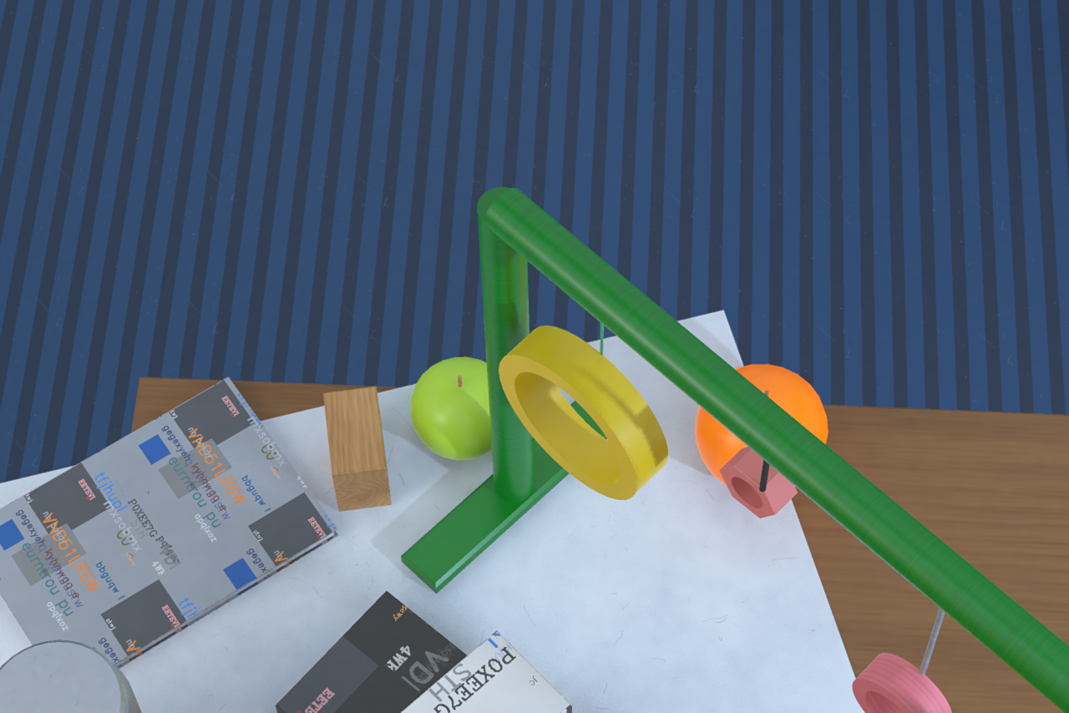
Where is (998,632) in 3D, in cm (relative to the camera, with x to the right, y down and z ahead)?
(20.6, 12.3, 109.8)

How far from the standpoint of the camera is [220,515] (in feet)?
4.872

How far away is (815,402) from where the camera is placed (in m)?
1.460

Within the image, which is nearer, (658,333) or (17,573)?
(658,333)

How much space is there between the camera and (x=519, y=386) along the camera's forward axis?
4.284ft

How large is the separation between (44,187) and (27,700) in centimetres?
133.6

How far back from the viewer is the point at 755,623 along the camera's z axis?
1456 millimetres

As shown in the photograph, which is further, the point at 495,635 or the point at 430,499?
the point at 430,499

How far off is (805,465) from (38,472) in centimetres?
137.8

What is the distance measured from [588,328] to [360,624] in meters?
1.050

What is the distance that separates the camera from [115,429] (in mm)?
2400

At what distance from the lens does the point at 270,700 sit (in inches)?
56.52

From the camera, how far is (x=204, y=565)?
1.469 meters

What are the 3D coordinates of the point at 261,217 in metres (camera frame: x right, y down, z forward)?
(-0.278, -0.142, 2.520)

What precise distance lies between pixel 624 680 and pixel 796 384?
0.659 feet

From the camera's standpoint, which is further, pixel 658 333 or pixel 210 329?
pixel 210 329

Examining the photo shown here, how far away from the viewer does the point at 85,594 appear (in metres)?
1.460
